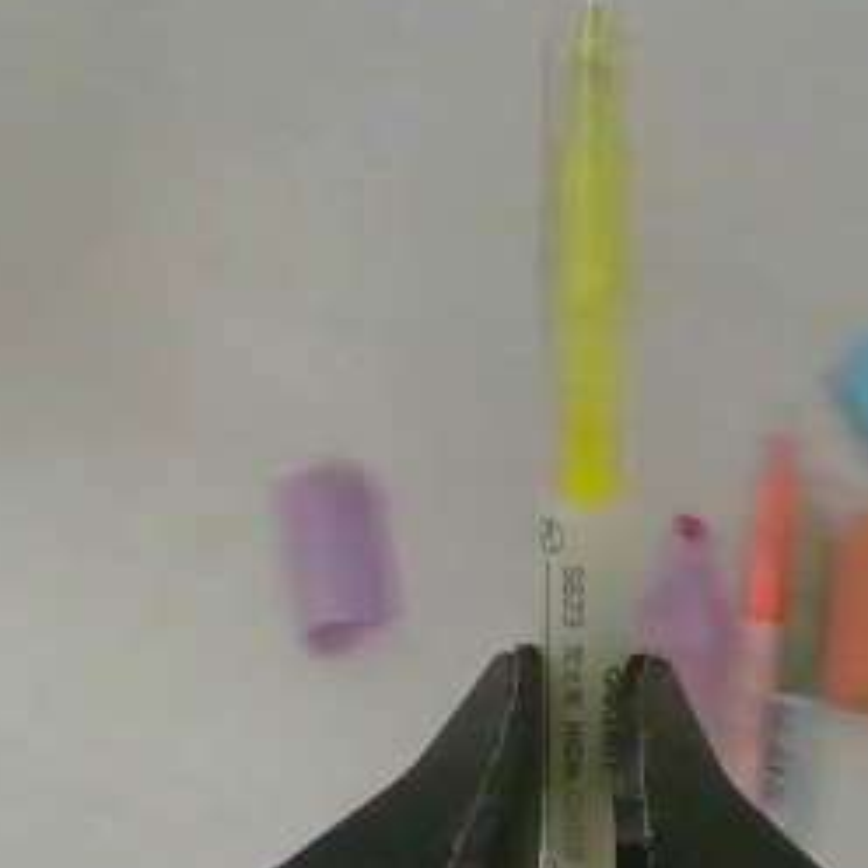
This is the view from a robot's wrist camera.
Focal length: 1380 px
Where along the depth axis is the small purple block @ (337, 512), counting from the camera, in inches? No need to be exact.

14

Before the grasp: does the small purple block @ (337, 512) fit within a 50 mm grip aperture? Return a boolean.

True

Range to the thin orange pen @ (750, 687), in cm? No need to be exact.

32

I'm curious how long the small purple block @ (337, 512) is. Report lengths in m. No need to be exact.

0.05

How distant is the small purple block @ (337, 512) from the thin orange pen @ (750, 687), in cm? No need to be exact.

11

